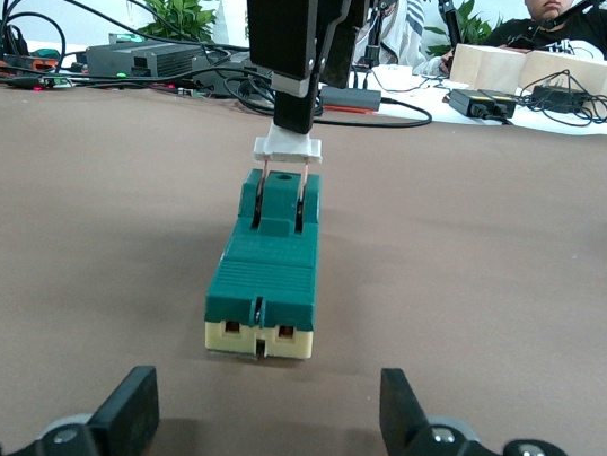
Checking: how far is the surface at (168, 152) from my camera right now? Approximately 413 millimetres.
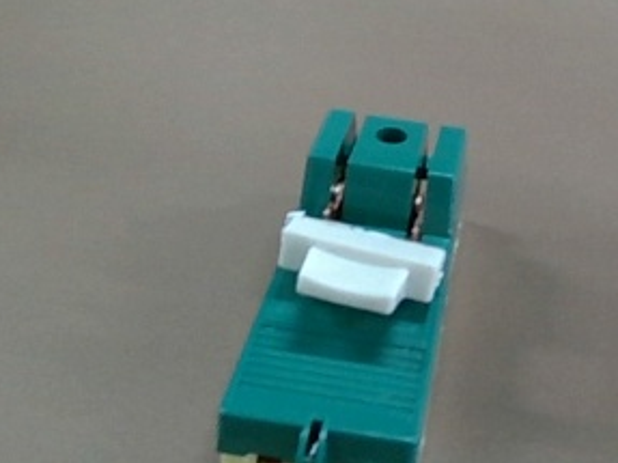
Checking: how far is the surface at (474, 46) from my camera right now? Approximately 387 millimetres.
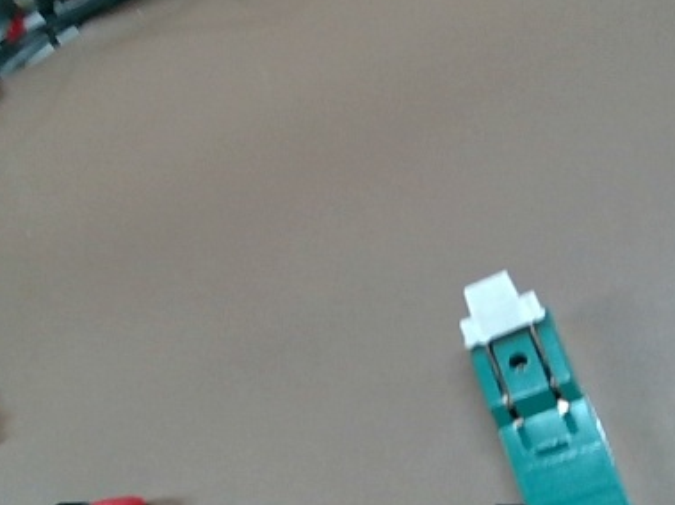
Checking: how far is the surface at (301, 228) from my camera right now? Approximately 448 millimetres.
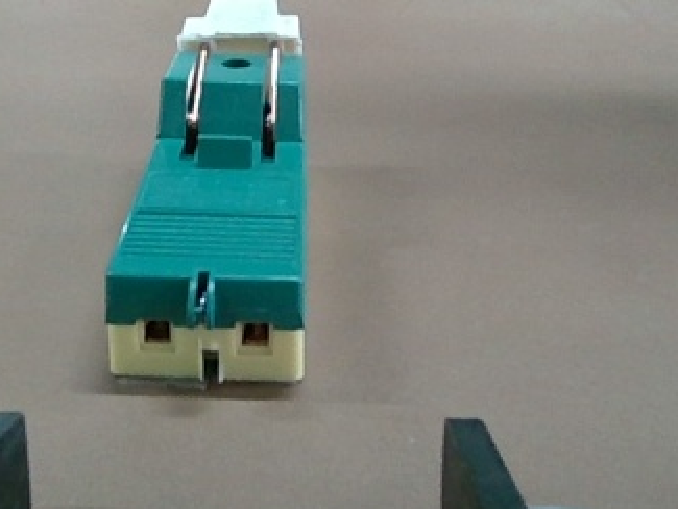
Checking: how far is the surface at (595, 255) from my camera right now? Approximately 247 millimetres.
